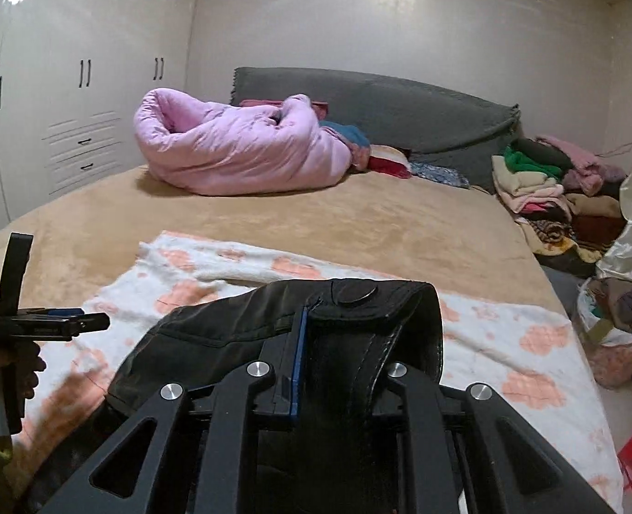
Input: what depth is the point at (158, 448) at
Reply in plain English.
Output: The depth is 5 centimeters.
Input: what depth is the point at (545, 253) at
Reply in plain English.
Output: The depth is 109 centimeters.
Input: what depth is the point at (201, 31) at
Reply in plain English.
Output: The depth is 197 centimeters.
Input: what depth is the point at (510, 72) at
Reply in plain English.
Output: The depth is 135 centimeters.
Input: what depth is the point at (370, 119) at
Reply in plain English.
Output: The depth is 175 centimeters.
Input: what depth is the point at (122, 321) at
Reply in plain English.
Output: The depth is 41 centimeters.
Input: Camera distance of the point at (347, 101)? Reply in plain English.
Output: Estimated at 177 centimeters.
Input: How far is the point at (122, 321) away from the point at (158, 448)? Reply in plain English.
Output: Best guess: 48 centimeters.
